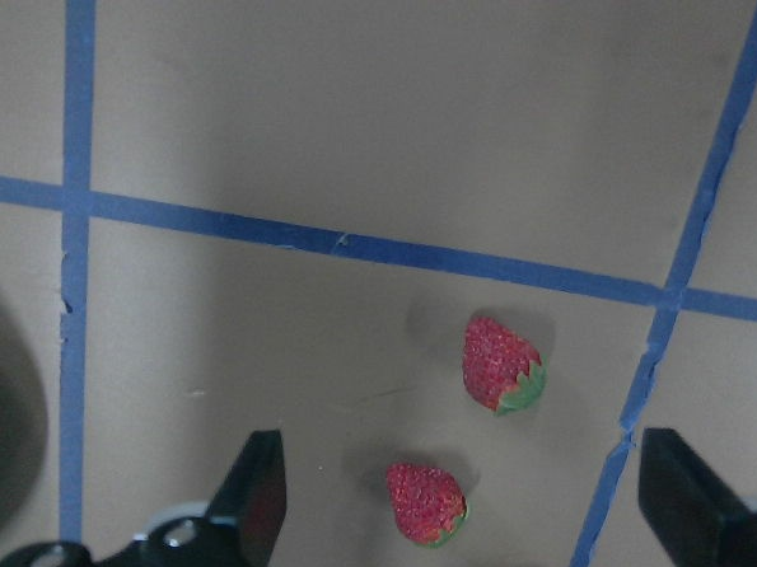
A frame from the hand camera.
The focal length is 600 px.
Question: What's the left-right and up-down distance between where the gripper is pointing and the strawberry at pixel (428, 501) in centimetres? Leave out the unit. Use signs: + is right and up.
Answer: (-0.9, -6.0)

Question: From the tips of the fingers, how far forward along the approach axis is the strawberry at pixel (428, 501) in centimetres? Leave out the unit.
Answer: 7.5

